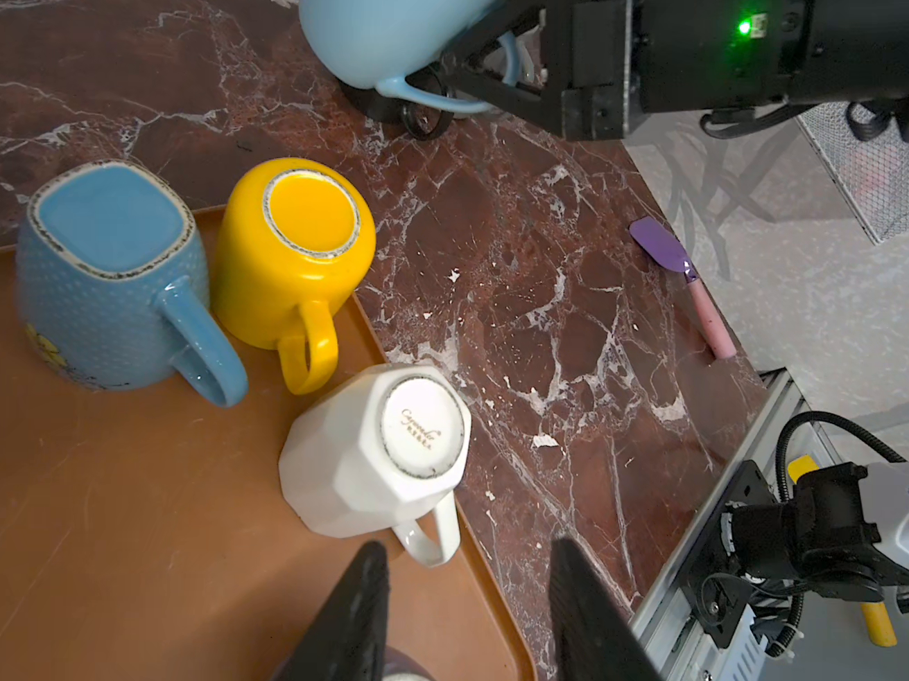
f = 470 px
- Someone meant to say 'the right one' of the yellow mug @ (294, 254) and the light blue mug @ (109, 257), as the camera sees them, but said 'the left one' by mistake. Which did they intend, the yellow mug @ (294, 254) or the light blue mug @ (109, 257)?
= the yellow mug
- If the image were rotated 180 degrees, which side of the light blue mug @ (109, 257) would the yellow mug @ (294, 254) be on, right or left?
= left
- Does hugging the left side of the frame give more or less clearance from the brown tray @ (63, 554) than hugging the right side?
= less
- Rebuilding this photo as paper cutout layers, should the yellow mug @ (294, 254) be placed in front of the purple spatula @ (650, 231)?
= yes
